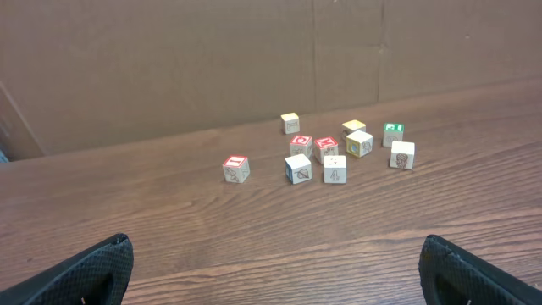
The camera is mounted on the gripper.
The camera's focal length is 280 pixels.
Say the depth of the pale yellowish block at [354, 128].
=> 47 centimeters.
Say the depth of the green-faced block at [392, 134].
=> 45 centimeters.
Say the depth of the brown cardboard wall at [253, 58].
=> 57 centimeters.
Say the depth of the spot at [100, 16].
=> 51 centimeters.
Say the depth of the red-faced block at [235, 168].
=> 41 centimeters.
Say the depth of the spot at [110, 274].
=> 8 centimeters.
